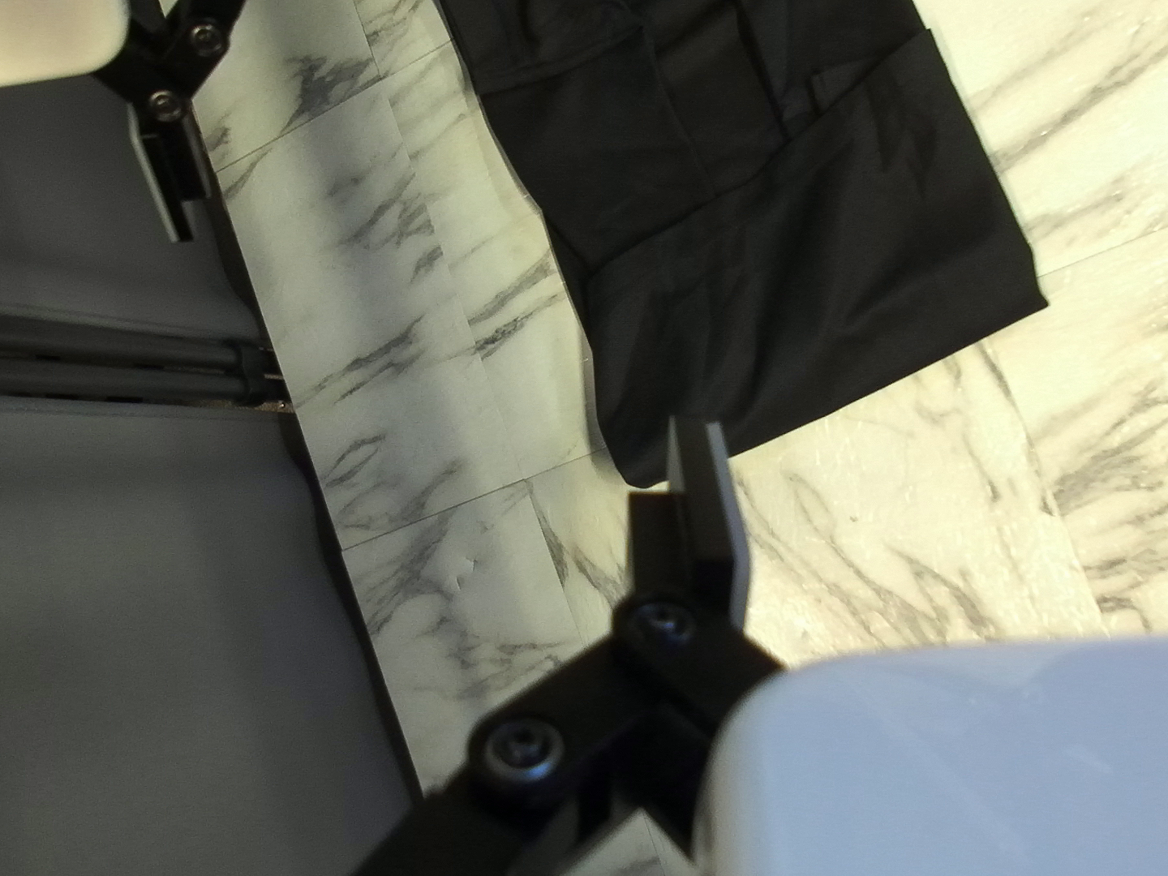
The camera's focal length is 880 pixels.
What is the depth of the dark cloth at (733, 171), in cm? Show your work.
True size ≈ 25.9 cm
Endpoints: (551, 240), (953, 89)
Size in the image = sqrt((953 - 551)^2 + (240 - 89)^2) = 429 px
Depth = focal length * true size / size in the image = 880 * 25.9 / 429 = 53.1 cm
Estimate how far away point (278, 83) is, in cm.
65.9
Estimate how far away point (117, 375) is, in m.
0.545
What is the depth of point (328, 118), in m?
0.647
